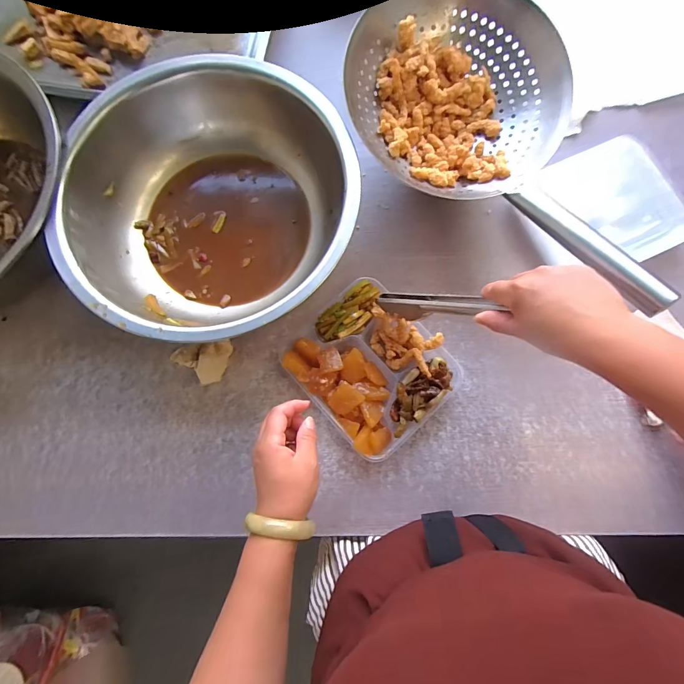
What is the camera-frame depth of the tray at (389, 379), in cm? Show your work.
Edge pixels: (322, 312), (427, 421)
Actual span across the line of sight ≈ 21.2 cm
Apparent span = sqrt((427 - 322)^2 + (421 - 312)^2) = 151 px
Focal length ≈ 350 px
Depth = focal length * actual span / apparent span = 350 * 21.2 / 151 = 49.1 cm
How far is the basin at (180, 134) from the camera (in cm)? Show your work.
Edge pixels: (55, 198), (361, 198)
Actual span across the line of sight ≈ 42.9 cm
Apparent span = 361 - 55 = 306 px
Depth = focal length * actual span / apparent span = 350 * 42.9 / 306 = 49.1 cm
